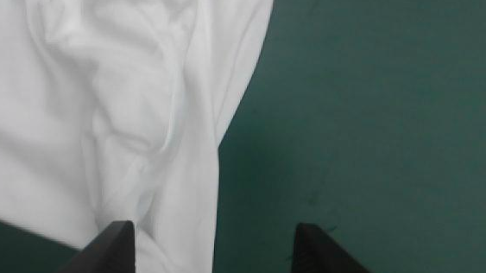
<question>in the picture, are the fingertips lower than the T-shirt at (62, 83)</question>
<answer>yes</answer>
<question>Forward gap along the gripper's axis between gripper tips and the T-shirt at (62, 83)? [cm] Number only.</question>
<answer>16.8</answer>
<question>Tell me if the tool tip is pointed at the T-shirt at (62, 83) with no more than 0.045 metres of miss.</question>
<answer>no</answer>
